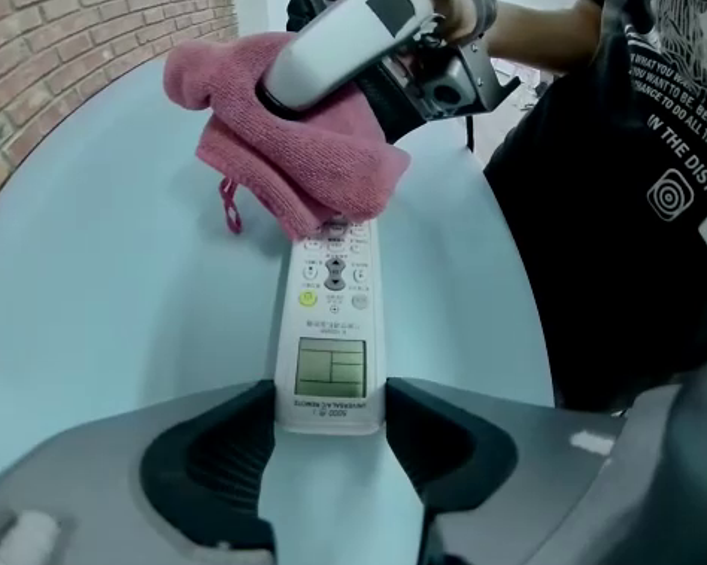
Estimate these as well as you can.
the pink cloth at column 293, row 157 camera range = 3 inches
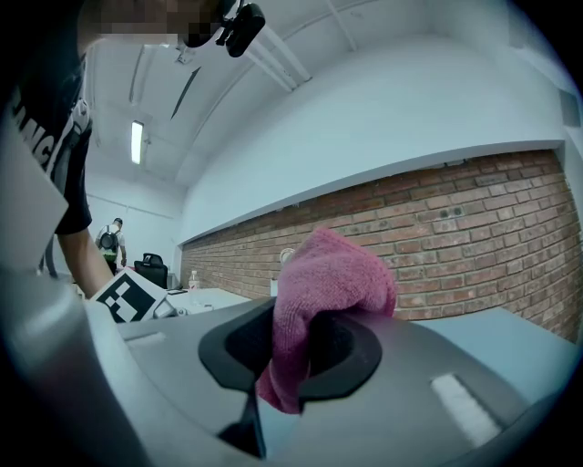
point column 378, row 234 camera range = 23 inches
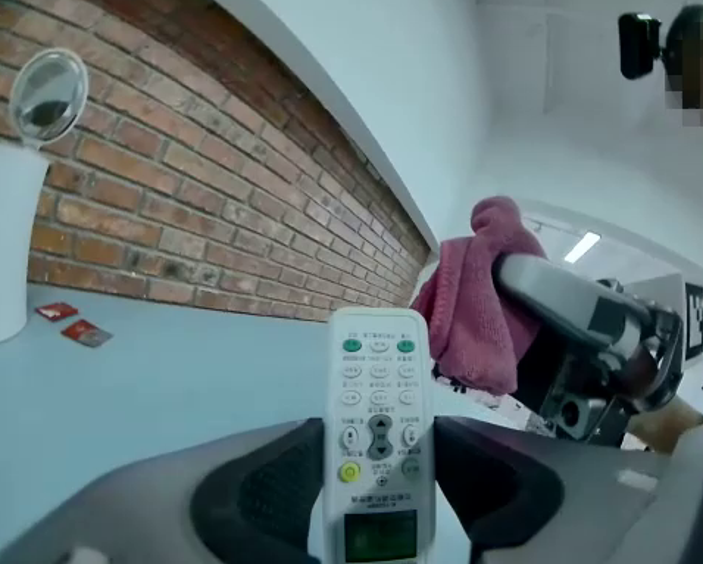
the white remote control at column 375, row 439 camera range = 3 inches
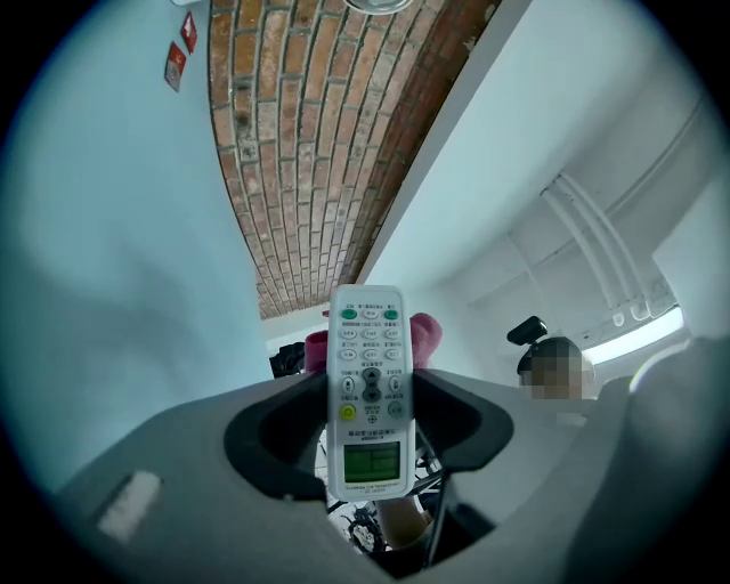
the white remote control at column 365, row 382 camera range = 3 inches
